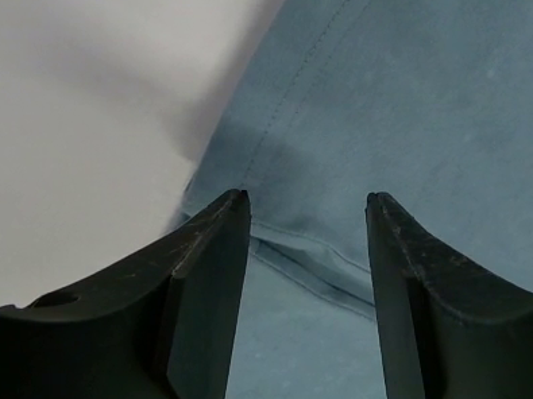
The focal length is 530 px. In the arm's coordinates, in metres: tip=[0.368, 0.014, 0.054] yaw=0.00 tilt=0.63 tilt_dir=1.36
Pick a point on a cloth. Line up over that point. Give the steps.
Cloth: at (420, 72)
Going straight down, the gripper lands at: (292, 159)
Gap right in the image: about 0.045 m
Gap up in the image: about 0.030 m
Image right, in the arm's axes = (cos(yaw), sin(yaw)) = (cos(0.00), sin(0.00)) = (1.000, 0.000)
Image up, in the arm's axes = (-sin(yaw), cos(yaw)) = (0.000, 1.000)
Move = gap right * image right + gap up * image up = 0.045 * (1.000, 0.000) + 0.030 * (0.000, 1.000) = (0.045, 0.030) m
New position = tip + move = (0.368, 0.014) + (0.045, 0.030) = (0.413, 0.044) m
Length of the move = sqrt(0.045^2 + 0.030^2) = 0.054 m
Already lined up (within 0.02 m)? 0.054 >= 0.02, so no
